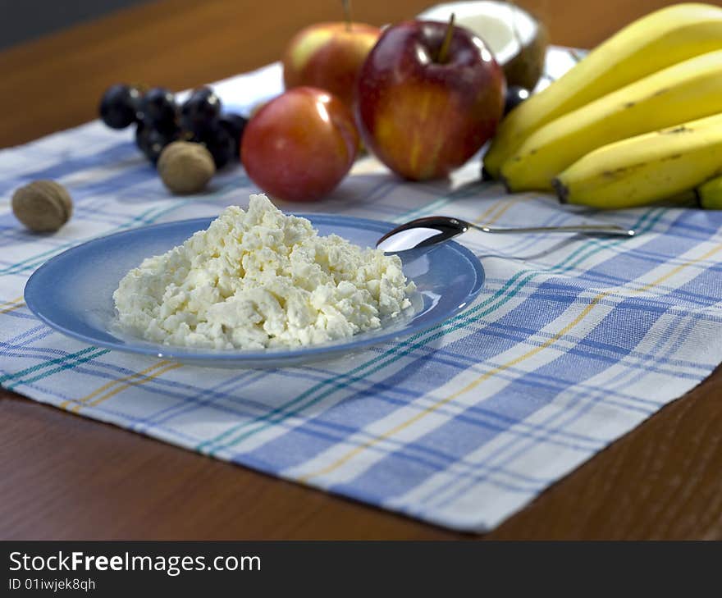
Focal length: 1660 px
Prompt: Set the gripper width for the red apple at pixel [428, 98]: how wide is it? [centimetres] Tell me briefly.
Response: Close to 8.3 cm.

Prompt: I'm curious how long the blue glass plate at pixel [116, 253] is. [centimetres] Tell me briefly.
Response: Around 20.0 cm, longest side.

Prompt: For my lab report, what is the width of the walnut at pixel [43, 205]? [centimetres] Tell me briefly.
Response: My estimate is 3.2 cm.

Prompt: Let me check the distance from the blue glass plate at pixel [116, 253] to the walnut at pixel [43, 205]. [centimetres] Tell me briefly.
Response: Around 13.1 cm.

Prompt: What's the depth of the walnut at pixel [43, 205] in this frame? [centimetres] Tell me briefly.
Response: Close to 88.1 cm.

